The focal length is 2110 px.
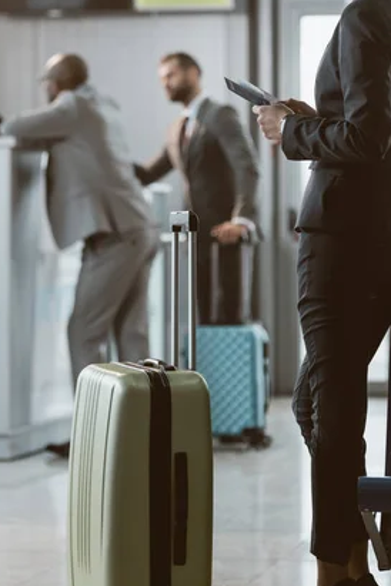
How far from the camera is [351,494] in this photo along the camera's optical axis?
442 centimetres

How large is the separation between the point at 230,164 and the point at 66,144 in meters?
1.10

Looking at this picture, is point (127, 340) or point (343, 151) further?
point (127, 340)

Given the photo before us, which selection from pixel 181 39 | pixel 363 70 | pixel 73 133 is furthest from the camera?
pixel 181 39

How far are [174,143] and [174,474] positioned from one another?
626cm

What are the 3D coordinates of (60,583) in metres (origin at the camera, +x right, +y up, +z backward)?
(-0.35, -0.76, -5.54)

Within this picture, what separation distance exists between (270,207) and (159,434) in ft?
31.2

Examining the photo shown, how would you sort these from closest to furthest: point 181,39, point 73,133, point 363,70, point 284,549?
point 363,70
point 284,549
point 73,133
point 181,39

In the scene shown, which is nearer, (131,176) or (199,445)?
(199,445)

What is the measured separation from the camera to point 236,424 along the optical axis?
997cm

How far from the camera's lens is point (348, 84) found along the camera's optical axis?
4.24 m

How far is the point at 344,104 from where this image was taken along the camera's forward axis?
14.0ft

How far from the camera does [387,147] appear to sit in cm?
420

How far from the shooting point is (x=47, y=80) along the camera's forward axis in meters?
9.60

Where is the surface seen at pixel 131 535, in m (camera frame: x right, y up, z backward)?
(-0.13, -0.49, -4.27)

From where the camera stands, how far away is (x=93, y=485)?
4.41 metres

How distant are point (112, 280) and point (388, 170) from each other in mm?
5194

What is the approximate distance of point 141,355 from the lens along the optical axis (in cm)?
972

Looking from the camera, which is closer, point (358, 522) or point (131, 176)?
point (358, 522)

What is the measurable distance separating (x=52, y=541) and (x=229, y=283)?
365 cm

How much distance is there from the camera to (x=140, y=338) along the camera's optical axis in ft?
32.2

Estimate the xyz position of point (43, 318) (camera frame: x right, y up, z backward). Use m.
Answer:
(-0.70, -0.12, -9.71)

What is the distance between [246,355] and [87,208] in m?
1.20
